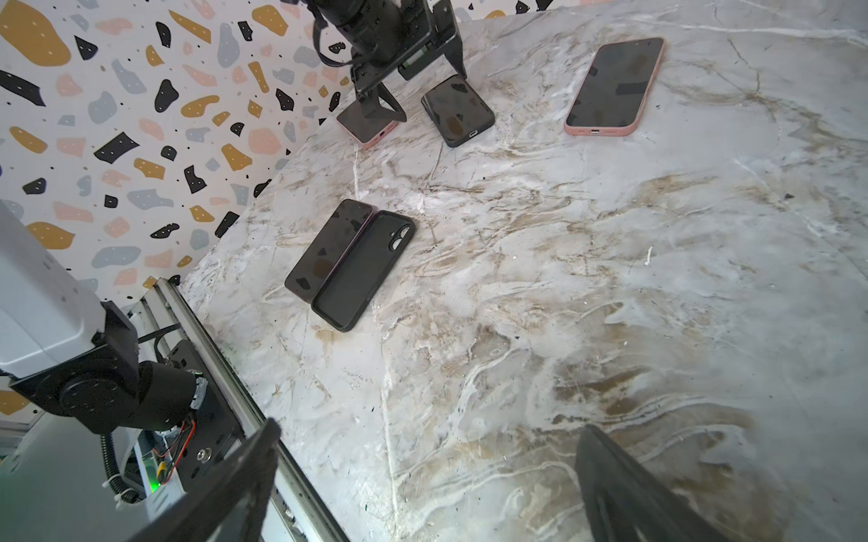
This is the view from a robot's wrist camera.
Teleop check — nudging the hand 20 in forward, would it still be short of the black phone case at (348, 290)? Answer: no
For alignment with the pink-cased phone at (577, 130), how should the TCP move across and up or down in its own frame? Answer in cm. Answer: right by 17.6 cm / up by 6.2 cm
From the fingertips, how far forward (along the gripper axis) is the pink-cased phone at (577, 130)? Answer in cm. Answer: 31.5 cm
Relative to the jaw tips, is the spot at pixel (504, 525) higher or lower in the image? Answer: lower
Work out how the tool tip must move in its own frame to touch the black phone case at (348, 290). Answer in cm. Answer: left by 9.1 cm / down by 10.0 cm / forward by 25.4 cm
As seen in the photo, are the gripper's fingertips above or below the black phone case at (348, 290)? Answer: below
